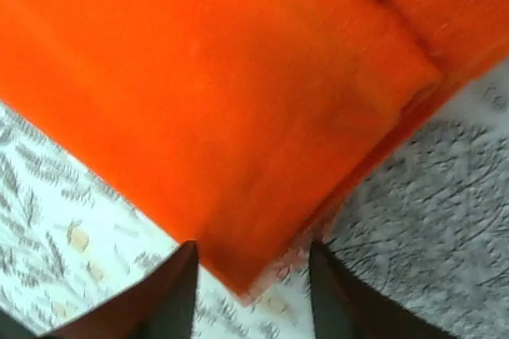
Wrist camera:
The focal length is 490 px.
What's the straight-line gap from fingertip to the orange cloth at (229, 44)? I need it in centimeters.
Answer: Estimated at 6.0 cm.
